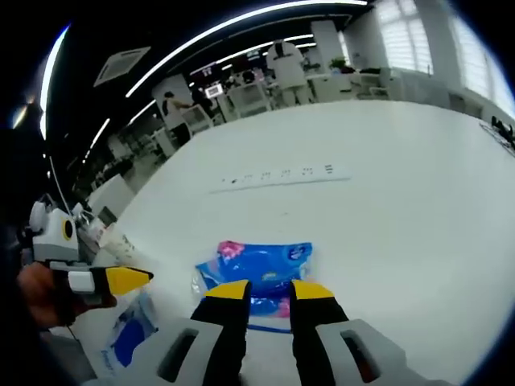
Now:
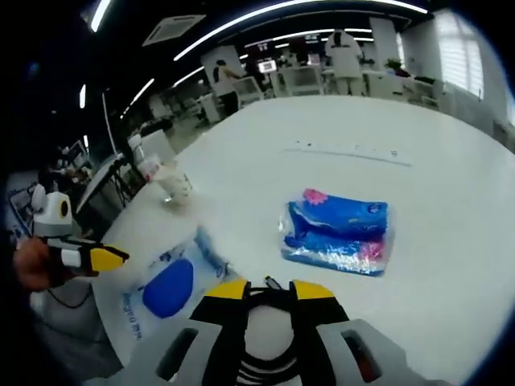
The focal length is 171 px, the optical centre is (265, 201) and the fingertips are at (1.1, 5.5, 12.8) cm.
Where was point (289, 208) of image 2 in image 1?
[200, 272]
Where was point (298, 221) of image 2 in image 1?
[210, 284]
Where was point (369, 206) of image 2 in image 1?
[291, 250]
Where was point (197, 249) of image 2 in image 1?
[141, 313]
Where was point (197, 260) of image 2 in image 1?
[143, 322]
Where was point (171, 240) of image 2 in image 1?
[124, 302]
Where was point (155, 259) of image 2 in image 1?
[116, 320]
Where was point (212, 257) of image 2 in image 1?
[150, 322]
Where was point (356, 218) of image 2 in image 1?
[272, 272]
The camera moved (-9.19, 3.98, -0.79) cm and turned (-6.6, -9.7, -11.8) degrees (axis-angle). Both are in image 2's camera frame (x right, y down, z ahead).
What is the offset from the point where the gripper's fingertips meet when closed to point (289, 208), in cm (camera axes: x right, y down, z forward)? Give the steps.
Same point in image 1: (200, 272)
Lens distortion: too large to triangulate
Estimated depth ≈ 21.6 cm
Right of the camera = (x - centre x) · depth / focal length = (289 - 265) · 21.6 / 171 = 3.0 cm
Down from the camera = (y - centre y) · depth / focal length = (208 - 201) · 21.6 / 171 = 0.9 cm
From the fingertips = (right, down, depth) - fingertips = (3.0, 0.9, 21.6) - (1.1, 5.5, 12.8) = (1.9, -4.6, 8.8) cm
Between the fingers? no
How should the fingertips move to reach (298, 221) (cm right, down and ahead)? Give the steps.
Same point in image 1: (210, 284)
Lens distortion: too large to triangulate
Estimated depth ≈ 21.0 cm
Right of the camera ≈ 4.2 cm
Down from the camera ≈ 2.6 cm
From the fingertips = (right, down, depth) - fingertips = (4.2, 2.6, 21.0) - (1.1, 5.5, 12.8) = (3.1, -2.9, 8.2) cm
Between the fingers? no
